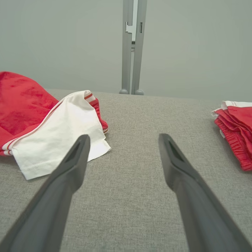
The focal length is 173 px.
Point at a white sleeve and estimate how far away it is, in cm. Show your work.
Position in the image: (58, 140)
Edge pixels: (4, 151), (99, 120)
Apparent span = sqrt((99 - 4)**2 + (151 - 120)**2) = 100 px
True span ~ 13.5 cm
Distance from the camera = focal length * true span / apparent span = 173 * 13.5 / 100 = 23.4 cm
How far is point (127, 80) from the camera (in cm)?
76.0
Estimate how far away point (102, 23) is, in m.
0.64
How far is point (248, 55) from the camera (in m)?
0.63
